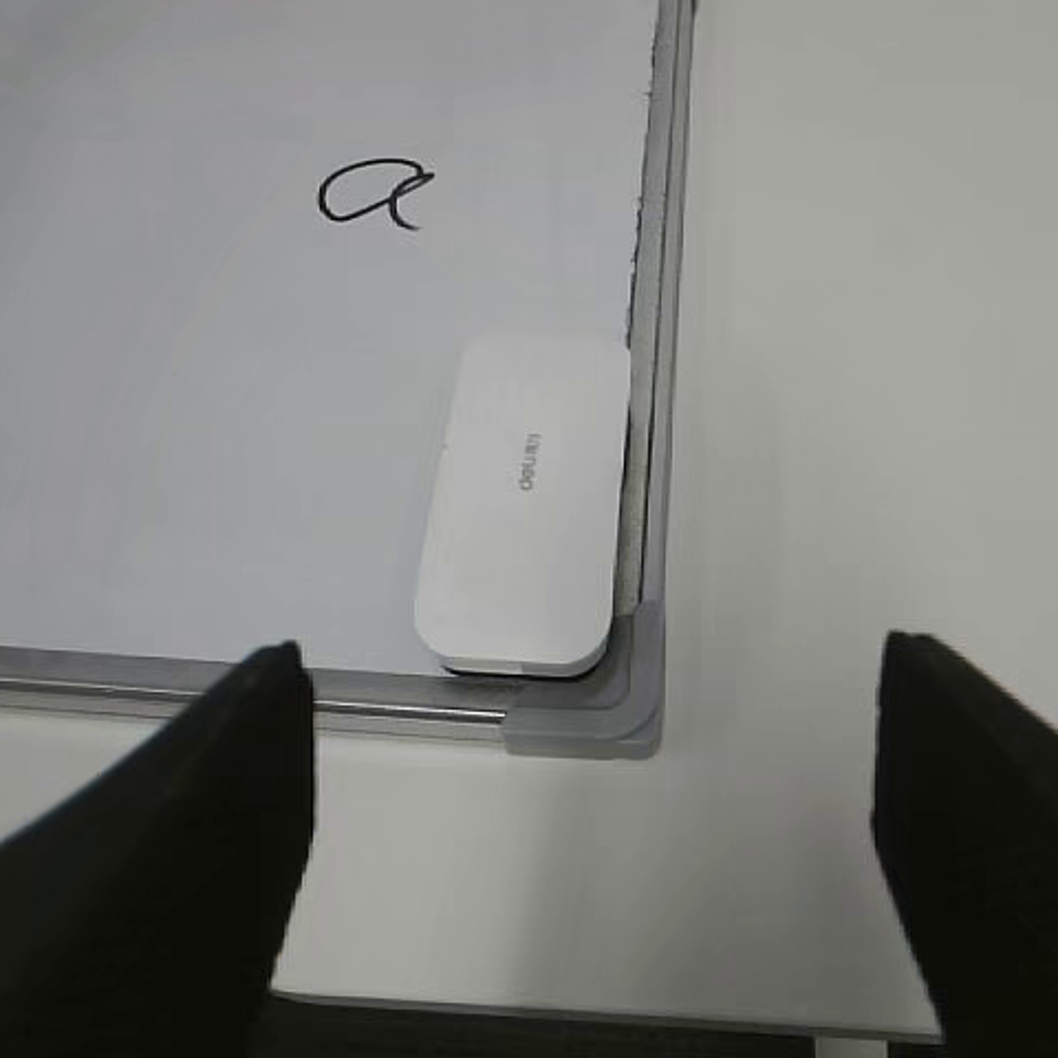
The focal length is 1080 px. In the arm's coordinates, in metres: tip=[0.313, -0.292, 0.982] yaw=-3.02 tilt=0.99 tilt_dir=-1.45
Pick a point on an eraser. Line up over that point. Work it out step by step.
Eraser: at (525, 505)
Where the gripper would land: (582, 986)
Gap right in the image ~ -0.016 m
Gap up in the image ~ 0.141 m
Image right, in the arm's axes = (cos(yaw), sin(yaw)) = (cos(-3.02), sin(-3.02)) = (-0.993, -0.121)
Image up, in the arm's axes = (-sin(yaw), cos(yaw)) = (0.121, -0.993)
Move = gap right * image right + gap up * image up = -0.016 * (-0.993, -0.121) + 0.141 * (0.121, -0.993) = (0.033, -0.138) m
Target = tip + move = (0.313, -0.292) + (0.033, -0.138) = (0.346, -0.430) m
Length of the move = sqrt(0.033**2 + (-0.138)**2) = 0.142 m
Lined up before moving (within 0.02 m)? 0.142 >= 0.02, so no
